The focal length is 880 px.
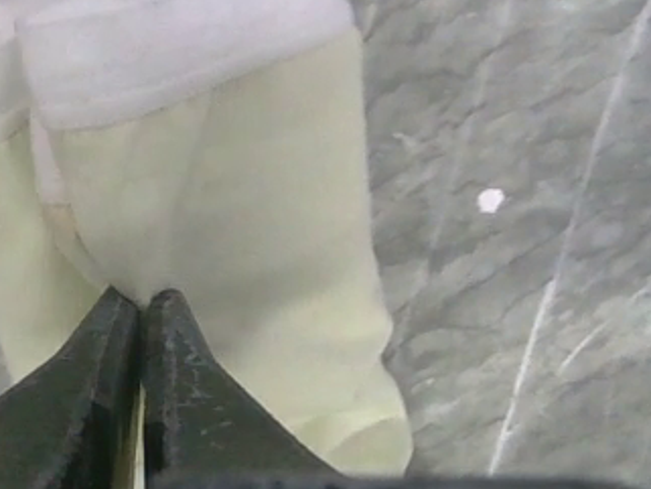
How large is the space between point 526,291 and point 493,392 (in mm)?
29

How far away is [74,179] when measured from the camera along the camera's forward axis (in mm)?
123

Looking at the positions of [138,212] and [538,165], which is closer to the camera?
[138,212]

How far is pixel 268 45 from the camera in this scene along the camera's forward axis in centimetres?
13.1

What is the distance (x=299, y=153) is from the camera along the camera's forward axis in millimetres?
144

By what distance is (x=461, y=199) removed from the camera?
8.57 inches

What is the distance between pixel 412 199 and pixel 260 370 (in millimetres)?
65

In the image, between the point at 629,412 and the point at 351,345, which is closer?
the point at 351,345

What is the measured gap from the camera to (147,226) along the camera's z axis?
132 mm

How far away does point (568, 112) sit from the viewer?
22.4cm

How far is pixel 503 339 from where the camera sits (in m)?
0.239

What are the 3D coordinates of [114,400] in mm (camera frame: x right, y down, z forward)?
(-23, 17, 95)

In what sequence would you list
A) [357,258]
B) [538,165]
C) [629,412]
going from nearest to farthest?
[357,258], [538,165], [629,412]

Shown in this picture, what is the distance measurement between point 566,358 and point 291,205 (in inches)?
5.09

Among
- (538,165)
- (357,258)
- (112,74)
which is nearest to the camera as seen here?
(112,74)

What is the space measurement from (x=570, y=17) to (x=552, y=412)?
108 mm

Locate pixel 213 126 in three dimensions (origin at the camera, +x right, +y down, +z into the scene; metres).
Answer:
(-0.017, -0.018, 0.131)

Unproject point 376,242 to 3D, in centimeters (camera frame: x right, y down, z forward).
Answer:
(1.1, -0.1, 21.0)

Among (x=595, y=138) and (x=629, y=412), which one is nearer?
(x=595, y=138)

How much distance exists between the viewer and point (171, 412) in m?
0.090

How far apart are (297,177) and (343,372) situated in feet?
0.157

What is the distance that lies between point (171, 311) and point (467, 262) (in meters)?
0.115

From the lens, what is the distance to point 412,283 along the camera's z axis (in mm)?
219
